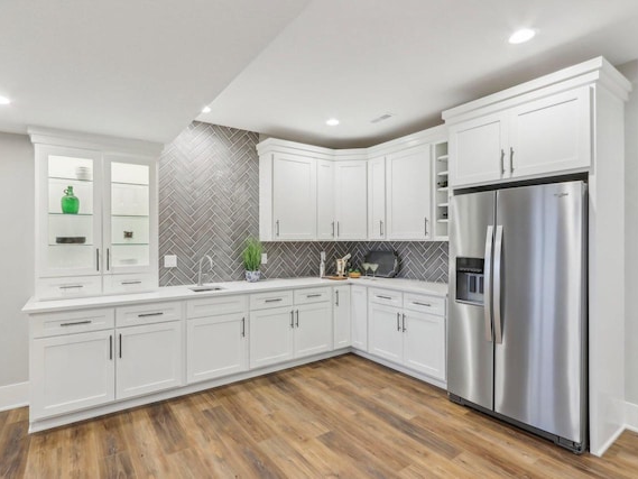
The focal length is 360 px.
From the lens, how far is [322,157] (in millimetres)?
4495

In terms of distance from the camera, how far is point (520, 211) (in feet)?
8.52

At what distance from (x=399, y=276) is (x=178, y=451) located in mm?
3057

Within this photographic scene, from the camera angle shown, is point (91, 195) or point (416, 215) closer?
point (91, 195)

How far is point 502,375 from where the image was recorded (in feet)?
8.86

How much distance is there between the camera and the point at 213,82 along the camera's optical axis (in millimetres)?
2120

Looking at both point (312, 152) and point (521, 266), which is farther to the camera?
point (312, 152)

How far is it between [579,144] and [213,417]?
3.26 m

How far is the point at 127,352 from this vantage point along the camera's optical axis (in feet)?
9.30

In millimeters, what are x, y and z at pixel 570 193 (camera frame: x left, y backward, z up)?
(-1617, -2396, 296)

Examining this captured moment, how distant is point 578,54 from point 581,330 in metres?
1.89

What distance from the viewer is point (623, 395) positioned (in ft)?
8.94

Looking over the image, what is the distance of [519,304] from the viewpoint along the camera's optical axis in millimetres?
2615

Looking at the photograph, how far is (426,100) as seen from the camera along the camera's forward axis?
341cm

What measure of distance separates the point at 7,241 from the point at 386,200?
147 inches

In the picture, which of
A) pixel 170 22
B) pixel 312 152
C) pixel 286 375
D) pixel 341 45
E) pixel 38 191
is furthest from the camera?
pixel 312 152

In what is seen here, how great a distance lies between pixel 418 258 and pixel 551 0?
276 cm

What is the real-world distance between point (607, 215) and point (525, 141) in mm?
723

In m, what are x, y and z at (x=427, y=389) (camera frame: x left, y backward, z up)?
(-1.00, -3.37, -1.39)

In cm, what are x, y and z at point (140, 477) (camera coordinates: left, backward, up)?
(105, -206, -139)

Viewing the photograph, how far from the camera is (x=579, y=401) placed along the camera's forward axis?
2.37m

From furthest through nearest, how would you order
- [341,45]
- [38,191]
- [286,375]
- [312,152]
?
[312,152]
[286,375]
[38,191]
[341,45]
